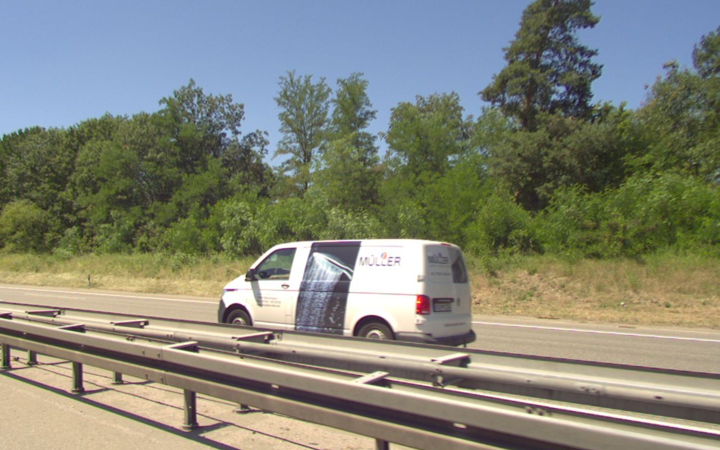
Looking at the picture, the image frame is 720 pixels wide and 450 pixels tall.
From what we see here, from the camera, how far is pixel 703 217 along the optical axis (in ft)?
84.3

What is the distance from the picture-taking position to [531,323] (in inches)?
305

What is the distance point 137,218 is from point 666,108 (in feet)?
143

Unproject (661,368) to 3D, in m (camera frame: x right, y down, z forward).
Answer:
(1.91, 0.90, 4.06)

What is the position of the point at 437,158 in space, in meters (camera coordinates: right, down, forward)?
(5.33, -4.58, 43.22)

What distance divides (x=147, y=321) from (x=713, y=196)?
78.1 feet

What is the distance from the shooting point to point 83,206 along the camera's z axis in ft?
218

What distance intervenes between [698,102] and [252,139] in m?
44.4

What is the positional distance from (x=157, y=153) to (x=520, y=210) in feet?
138

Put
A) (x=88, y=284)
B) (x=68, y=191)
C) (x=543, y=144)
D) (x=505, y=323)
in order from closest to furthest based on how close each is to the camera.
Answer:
(x=505, y=323), (x=543, y=144), (x=88, y=284), (x=68, y=191)

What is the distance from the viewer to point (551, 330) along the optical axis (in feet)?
25.2

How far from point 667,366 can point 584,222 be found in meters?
23.9

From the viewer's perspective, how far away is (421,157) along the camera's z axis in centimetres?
4305

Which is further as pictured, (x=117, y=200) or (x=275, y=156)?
(x=117, y=200)

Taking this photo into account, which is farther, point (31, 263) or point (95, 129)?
point (95, 129)

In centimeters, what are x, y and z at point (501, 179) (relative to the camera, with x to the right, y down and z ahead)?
(889, -282, 3963)

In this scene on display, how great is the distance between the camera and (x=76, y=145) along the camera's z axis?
232ft

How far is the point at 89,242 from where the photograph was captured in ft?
203

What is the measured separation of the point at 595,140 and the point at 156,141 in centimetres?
4265

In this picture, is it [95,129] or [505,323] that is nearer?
[505,323]

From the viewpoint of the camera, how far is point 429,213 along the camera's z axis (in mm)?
36582

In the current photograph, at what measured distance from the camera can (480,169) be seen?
39807 mm

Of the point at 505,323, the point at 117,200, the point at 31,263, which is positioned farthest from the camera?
the point at 117,200
